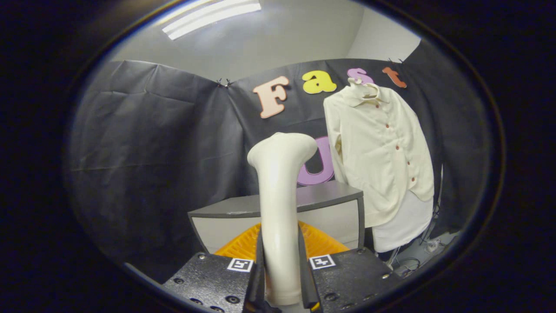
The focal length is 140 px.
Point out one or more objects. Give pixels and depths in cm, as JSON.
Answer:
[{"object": "grey bench", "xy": [330, 195], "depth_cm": 33.2}, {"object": "shirt", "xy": [380, 152], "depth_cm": 41.0}, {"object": "orange basket", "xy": [319, 243], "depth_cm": 9.2}, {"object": "cream steamer", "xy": [278, 208], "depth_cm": 12.1}]

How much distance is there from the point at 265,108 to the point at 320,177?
0.613 metres

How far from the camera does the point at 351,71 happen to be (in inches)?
30.86

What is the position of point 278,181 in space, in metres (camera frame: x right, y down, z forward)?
(-0.002, 0.022, 0.138)

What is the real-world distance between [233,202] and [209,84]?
0.932 metres

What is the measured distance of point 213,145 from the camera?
2.307ft

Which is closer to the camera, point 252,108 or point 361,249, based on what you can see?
point 361,249

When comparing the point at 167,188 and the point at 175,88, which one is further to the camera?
the point at 175,88

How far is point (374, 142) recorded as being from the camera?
0.422m

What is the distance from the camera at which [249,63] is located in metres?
1.040

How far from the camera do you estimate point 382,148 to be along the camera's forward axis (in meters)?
0.410

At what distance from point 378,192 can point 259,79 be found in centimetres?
111.3

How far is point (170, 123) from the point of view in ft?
1.650

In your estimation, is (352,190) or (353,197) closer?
(353,197)

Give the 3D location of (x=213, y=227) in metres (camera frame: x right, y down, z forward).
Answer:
(-0.203, 0.223, 0.348)

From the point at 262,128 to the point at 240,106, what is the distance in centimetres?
27.1

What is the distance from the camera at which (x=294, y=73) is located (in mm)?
869

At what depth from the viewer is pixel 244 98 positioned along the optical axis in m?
0.922
